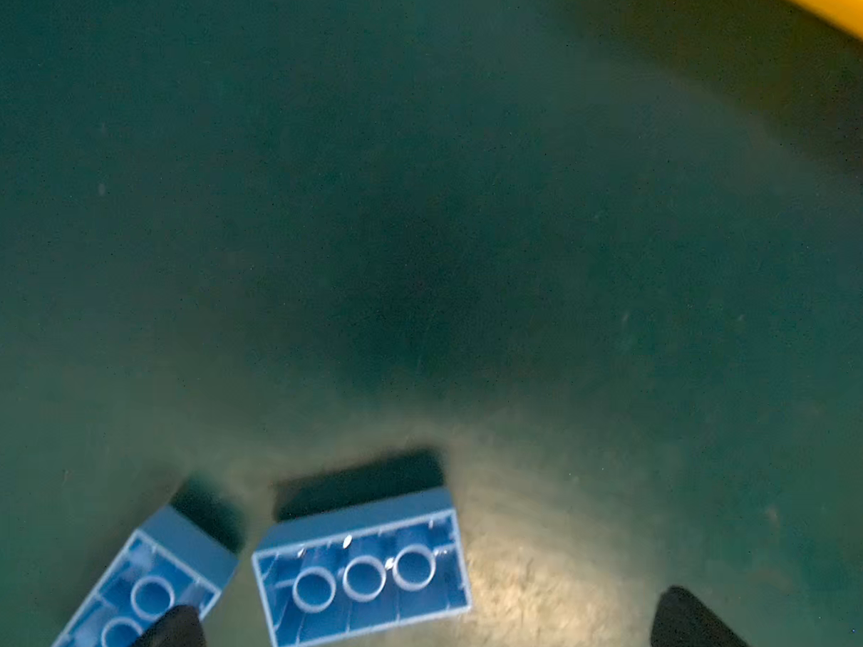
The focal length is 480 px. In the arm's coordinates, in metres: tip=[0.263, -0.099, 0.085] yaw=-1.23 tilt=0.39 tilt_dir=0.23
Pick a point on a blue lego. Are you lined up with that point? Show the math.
Blue lego: pixel (363, 568)
Going straight down, the gripper lands at: (402, 474)
Gap right in the picture ≈ -0.013 m
Gap up in the picture ≈ -0.025 m
Picture right, in the arm's axes = (cos(yaw), sin(yaw)) = (cos(-1.23), sin(-1.23)) = (0.334, -0.942)
Picture up, in the arm's axes = (-sin(yaw), cos(yaw)) = (0.942, 0.334)
Move = gap right × picture right + gap up × picture up = -0.013 × (0.334, -0.942) + (-0.025) × (0.942, 0.334) = (-0.028, 0.004) m
New position = tip + move = (0.263, -0.099) + (-0.028, 0.004) = (0.235, -0.095) m
Length of the move = √((-0.028)² + 0.004²) = 0.028 m
Lined up (within 0.02 m)? 0.028 ≥ 0.02, so no
